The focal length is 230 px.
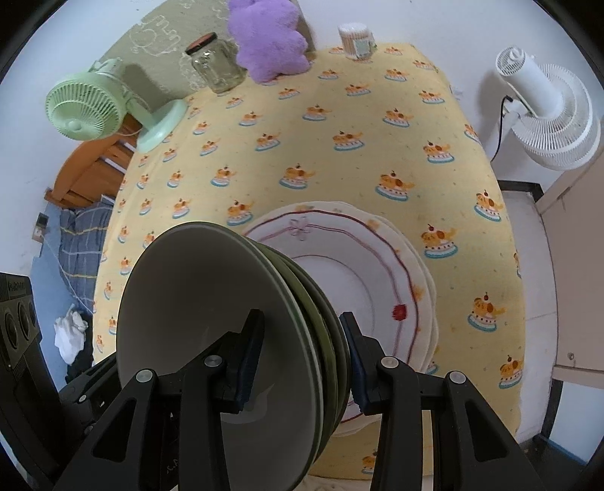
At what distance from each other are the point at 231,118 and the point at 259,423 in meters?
0.44

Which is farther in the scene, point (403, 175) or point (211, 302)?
point (403, 175)

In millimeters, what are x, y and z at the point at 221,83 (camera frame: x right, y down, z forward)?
(-165, -369, 367)

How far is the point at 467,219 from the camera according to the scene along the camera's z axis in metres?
0.20

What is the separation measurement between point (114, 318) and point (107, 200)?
0.85 m

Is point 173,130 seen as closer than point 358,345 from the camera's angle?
No

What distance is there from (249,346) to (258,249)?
3.9 centimetres

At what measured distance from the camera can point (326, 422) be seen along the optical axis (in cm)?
7.2

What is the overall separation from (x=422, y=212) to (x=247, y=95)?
0.38 metres

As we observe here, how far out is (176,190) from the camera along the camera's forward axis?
341 mm

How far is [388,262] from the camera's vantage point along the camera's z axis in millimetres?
166

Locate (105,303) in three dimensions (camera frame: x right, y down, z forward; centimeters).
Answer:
(-39.3, 8.9, 34.1)

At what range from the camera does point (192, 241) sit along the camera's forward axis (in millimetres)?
105

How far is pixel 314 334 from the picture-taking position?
0.258ft

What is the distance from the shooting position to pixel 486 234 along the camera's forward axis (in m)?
0.19

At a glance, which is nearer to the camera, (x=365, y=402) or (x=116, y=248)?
(x=365, y=402)

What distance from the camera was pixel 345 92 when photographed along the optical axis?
0.953 feet

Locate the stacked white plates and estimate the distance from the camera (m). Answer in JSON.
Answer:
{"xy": [411, 286], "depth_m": 0.155}
